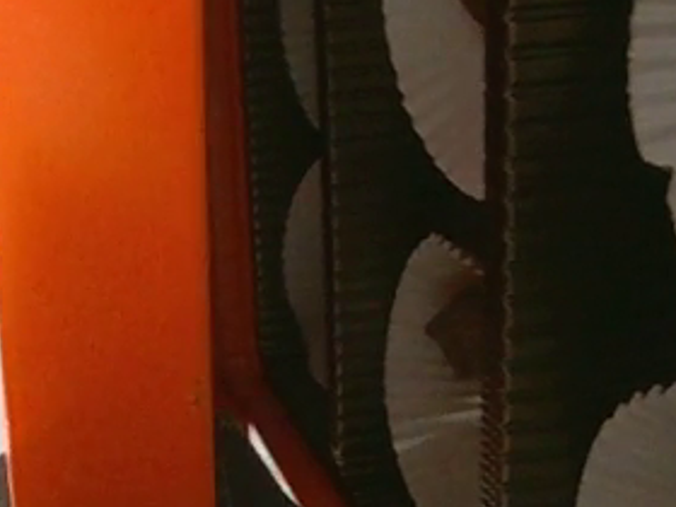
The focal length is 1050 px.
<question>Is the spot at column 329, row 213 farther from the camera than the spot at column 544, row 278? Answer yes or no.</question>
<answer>Yes</answer>
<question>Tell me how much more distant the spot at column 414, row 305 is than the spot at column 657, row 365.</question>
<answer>3.4 inches</answer>
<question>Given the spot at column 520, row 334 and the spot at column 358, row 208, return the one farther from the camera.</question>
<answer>The spot at column 358, row 208</answer>
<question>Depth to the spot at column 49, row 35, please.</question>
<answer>2.8 inches</answer>
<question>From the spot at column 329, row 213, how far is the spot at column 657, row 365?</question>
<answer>4.6 inches</answer>
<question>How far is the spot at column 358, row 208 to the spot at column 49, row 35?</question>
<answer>8.9 inches</answer>
